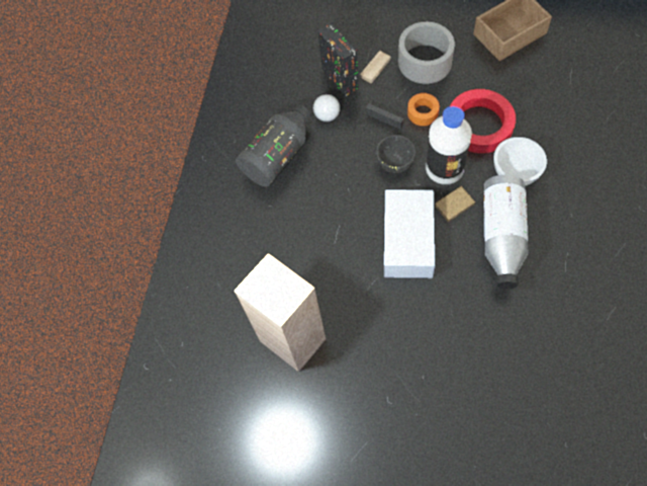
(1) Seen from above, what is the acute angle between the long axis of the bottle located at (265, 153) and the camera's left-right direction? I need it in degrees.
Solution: 55 degrees
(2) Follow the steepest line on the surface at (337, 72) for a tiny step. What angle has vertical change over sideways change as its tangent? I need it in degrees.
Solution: 90 degrees
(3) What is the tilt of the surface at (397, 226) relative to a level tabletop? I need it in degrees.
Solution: 0 degrees
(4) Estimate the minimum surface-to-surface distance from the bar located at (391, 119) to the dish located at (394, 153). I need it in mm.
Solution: 30 mm
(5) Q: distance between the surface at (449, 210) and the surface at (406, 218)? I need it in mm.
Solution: 84 mm
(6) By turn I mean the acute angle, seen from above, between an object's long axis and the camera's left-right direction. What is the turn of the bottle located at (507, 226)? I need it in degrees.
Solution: 85 degrees
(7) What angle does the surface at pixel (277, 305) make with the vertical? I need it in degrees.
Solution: 90 degrees
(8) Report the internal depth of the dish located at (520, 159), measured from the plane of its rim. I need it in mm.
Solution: 28 mm
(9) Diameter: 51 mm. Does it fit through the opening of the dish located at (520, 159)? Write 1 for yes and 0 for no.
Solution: 1
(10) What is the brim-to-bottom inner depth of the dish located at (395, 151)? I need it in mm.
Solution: 23 mm
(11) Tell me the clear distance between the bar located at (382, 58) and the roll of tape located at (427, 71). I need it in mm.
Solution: 14 mm
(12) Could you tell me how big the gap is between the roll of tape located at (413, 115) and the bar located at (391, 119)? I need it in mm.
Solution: 16 mm
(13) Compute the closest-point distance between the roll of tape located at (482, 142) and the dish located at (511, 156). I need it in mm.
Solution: 10 mm
